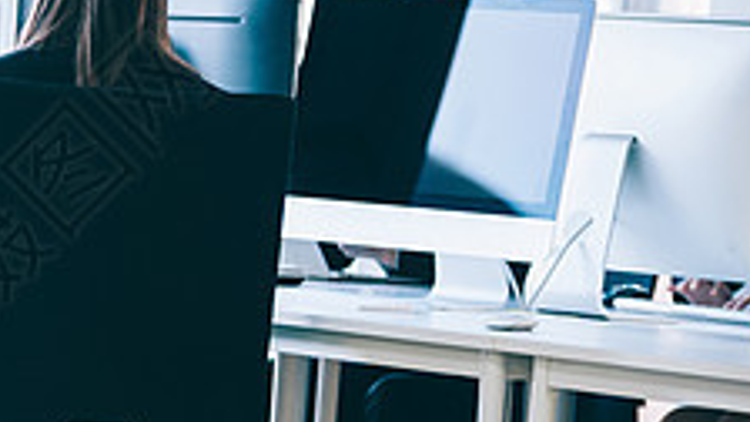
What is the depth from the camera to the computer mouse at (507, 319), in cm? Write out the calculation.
Edges: (484, 325), (536, 324)
True size parallel to the image plane: about 6.9 cm
Size in pixels = sqrt((536 - 484)^2 + (325 - 324)^2) = 52 px
Focal length: about 3470 px
Depth = focal length * true size / size in pixels = 3470 * 6.9 / 52 = 460.4 cm
